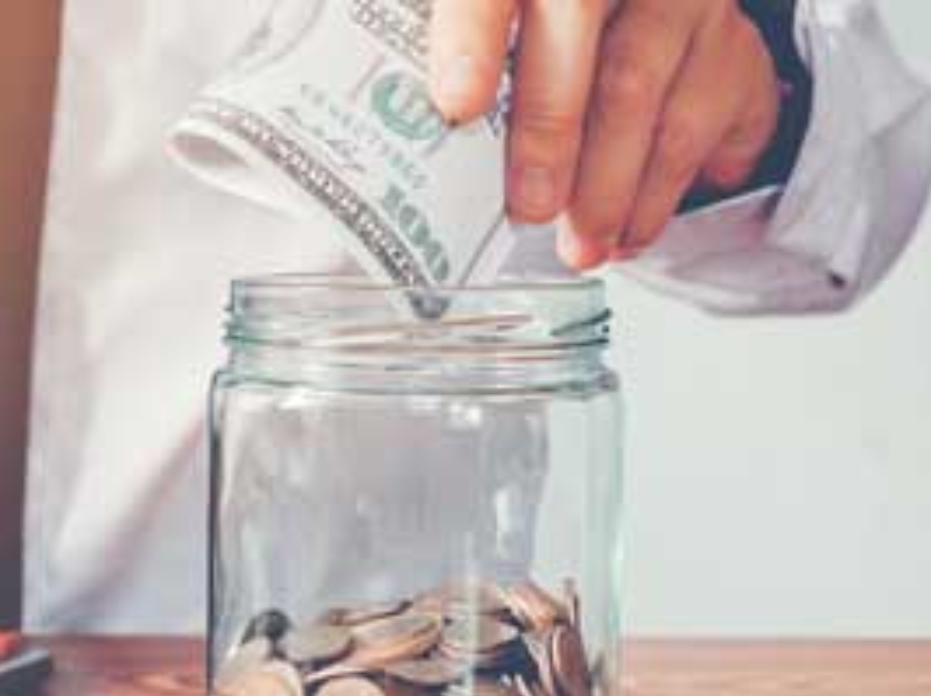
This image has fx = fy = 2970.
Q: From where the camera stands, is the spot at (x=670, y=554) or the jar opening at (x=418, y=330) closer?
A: I'd say the jar opening at (x=418, y=330).
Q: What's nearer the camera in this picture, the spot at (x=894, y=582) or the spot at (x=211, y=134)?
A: The spot at (x=211, y=134) sits closer.
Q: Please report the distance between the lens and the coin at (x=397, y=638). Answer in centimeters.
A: I'd say 65.5 cm.
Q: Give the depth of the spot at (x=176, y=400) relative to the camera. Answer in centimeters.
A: Roughly 98.8 cm.
